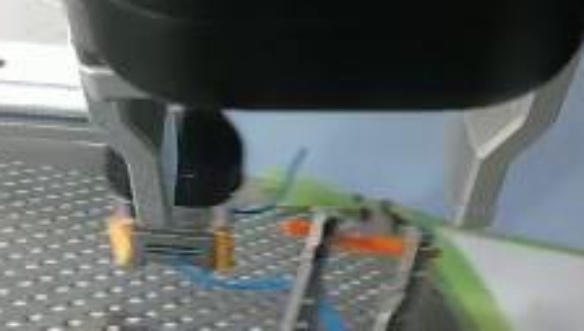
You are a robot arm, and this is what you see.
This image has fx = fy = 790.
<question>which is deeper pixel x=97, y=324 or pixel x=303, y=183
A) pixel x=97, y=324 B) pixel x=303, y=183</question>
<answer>B</answer>
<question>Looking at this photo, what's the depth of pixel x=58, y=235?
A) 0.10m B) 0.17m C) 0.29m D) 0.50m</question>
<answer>D</answer>
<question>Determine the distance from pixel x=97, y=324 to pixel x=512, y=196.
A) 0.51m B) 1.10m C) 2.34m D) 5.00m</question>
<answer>A</answer>
